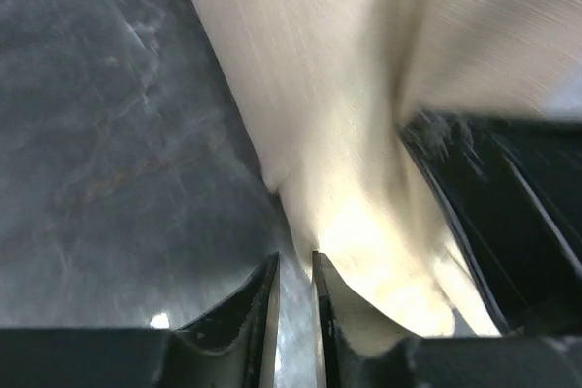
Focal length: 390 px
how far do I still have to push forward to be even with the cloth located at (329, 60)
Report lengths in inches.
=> 1.2 in.
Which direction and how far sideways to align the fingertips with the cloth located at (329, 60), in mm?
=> Right by 11 mm.
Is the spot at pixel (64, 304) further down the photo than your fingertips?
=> Yes.
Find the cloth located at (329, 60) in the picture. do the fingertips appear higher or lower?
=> Lower.
